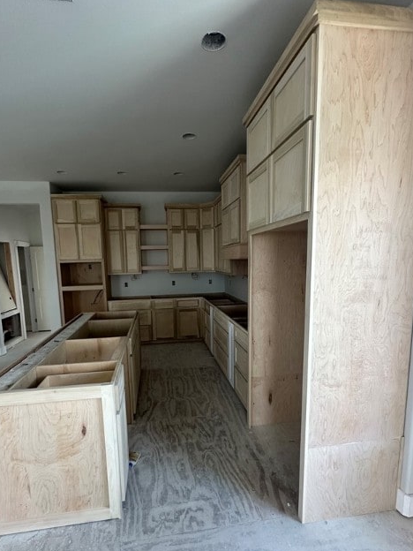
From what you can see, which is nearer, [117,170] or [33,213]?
[117,170]

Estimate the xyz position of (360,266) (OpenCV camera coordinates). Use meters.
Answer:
(0.78, -0.04, 1.53)

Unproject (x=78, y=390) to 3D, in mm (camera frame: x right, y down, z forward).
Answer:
(-703, 636, 1511)

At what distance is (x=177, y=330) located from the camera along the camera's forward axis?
5193 mm

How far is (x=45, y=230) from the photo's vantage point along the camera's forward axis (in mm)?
4624

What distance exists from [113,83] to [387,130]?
1808 millimetres

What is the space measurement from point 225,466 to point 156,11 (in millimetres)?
2821

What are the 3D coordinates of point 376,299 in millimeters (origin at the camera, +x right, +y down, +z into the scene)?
(887, 135, 1560)

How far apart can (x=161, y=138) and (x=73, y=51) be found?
1331 millimetres

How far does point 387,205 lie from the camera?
153 cm

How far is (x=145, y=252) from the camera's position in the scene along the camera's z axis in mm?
5567

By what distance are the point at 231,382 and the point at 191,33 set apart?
3.03m

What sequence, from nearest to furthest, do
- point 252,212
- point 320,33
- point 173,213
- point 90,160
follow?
point 320,33 < point 252,212 < point 90,160 < point 173,213

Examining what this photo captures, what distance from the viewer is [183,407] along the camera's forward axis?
2880mm

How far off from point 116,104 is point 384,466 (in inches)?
123

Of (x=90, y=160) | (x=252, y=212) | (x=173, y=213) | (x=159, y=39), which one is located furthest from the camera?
(x=173, y=213)

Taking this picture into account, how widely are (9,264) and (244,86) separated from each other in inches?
216

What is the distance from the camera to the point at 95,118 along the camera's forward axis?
2.64 m

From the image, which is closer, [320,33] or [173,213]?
[320,33]

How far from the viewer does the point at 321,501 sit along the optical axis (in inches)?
62.8

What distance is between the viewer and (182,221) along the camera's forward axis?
5.28 metres

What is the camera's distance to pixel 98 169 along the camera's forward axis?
4.08m

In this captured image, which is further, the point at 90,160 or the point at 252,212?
the point at 90,160
